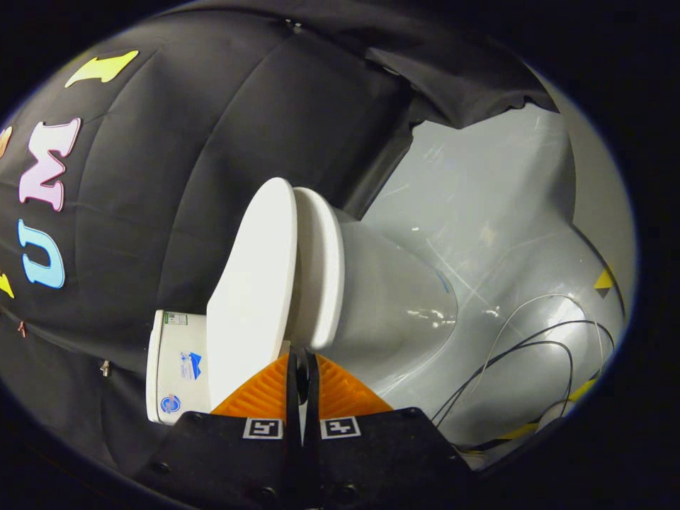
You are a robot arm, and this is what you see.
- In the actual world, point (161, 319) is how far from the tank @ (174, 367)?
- 17.4 centimeters
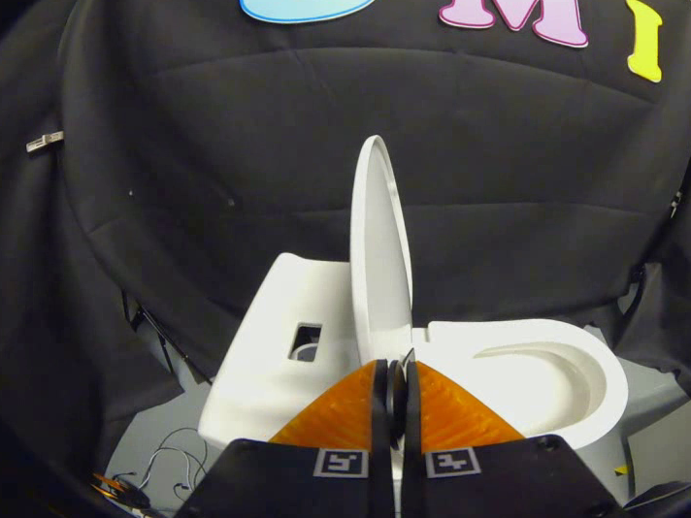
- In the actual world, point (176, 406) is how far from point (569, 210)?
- 230.2 centimeters
